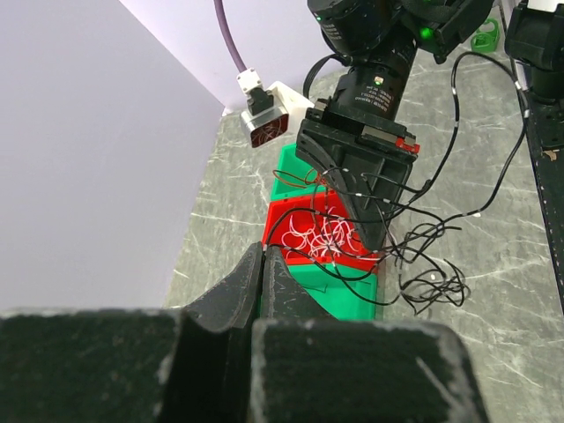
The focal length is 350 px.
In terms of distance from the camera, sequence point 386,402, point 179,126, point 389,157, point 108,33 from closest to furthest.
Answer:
point 386,402
point 389,157
point 108,33
point 179,126

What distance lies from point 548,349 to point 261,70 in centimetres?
81.3

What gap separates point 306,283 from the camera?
1.798ft

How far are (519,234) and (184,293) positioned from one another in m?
0.62

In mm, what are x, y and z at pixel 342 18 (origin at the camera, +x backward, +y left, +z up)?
(-271, -49, 154)

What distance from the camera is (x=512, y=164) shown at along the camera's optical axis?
18.88 inches

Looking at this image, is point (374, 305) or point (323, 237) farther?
point (323, 237)

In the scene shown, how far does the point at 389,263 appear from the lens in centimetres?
51.5

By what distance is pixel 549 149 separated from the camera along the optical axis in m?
0.46

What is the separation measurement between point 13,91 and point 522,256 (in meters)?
0.82

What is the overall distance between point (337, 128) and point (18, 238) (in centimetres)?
56.8

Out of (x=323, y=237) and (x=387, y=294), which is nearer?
(x=387, y=294)

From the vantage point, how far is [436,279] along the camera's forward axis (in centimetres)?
46.6

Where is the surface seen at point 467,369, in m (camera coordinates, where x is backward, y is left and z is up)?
(-0.032, -0.017, -0.015)

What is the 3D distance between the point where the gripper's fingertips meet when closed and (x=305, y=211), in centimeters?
45.3

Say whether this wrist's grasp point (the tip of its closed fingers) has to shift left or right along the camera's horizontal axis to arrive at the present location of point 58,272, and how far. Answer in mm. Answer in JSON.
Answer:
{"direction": "left", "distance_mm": 393}

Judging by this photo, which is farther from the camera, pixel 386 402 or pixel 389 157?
pixel 389 157

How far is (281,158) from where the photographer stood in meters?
0.65

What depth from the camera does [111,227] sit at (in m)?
0.70

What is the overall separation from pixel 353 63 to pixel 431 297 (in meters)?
0.32

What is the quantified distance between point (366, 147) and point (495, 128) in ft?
1.14

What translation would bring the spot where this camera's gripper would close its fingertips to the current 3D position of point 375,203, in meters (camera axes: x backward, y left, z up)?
(-0.145, -0.087, 0.027)

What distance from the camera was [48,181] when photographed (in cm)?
61.6

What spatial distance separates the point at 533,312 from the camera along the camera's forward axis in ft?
1.28

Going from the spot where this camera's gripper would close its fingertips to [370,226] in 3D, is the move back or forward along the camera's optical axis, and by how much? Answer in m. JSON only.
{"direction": "forward", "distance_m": 0.144}

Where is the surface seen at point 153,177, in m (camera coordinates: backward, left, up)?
(-0.800, 0.295, 0.084)

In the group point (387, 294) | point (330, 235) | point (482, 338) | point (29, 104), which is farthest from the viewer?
point (29, 104)
